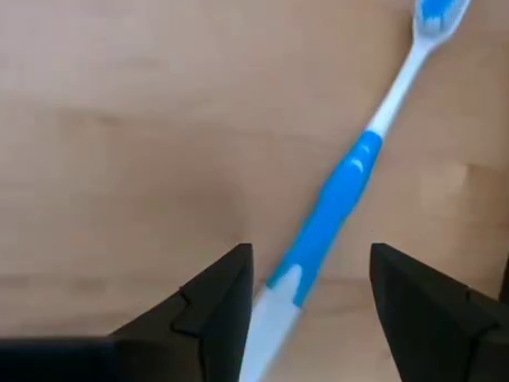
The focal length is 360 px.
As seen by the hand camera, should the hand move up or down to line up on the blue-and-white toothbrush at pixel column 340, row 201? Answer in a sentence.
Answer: To point straight at the blue-and-white toothbrush at pixel column 340, row 201, the robot's hand shifts in its camera picture up.
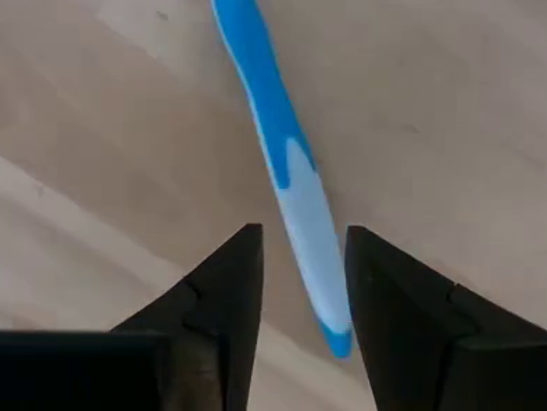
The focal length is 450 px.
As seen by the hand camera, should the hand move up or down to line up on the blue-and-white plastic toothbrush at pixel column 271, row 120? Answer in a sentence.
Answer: To point straight at the blue-and-white plastic toothbrush at pixel column 271, row 120, the robot's hand shifts in its camera picture up.
